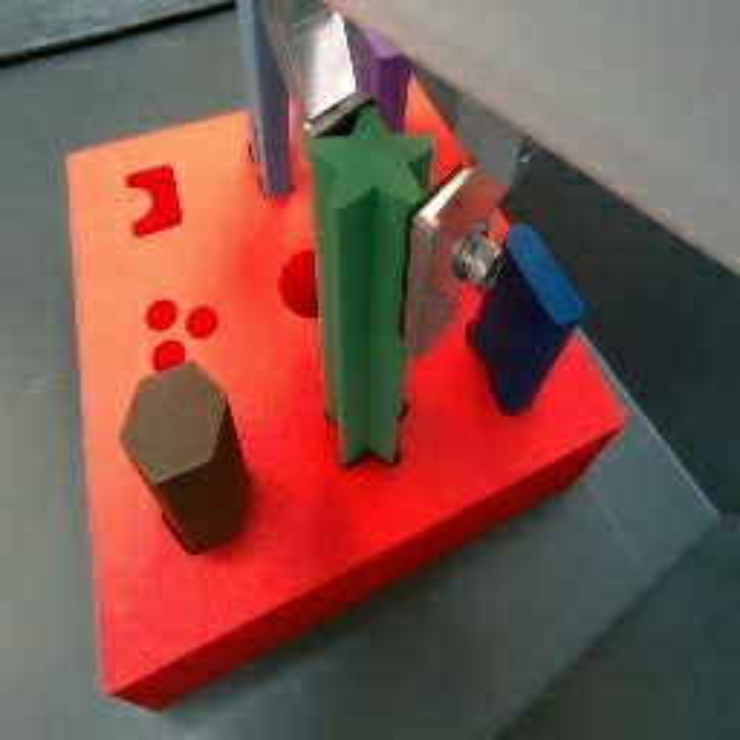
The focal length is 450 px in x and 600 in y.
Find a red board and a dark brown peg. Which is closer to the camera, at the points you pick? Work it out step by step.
Red board: pixel (316, 539), depth: about 17.7 cm
Dark brown peg: pixel (177, 432), depth: about 13.3 cm
Depths: 13.3 < 17.7
Closer: dark brown peg
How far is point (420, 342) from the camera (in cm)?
12.9
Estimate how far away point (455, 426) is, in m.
0.203
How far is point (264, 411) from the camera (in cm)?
20.0
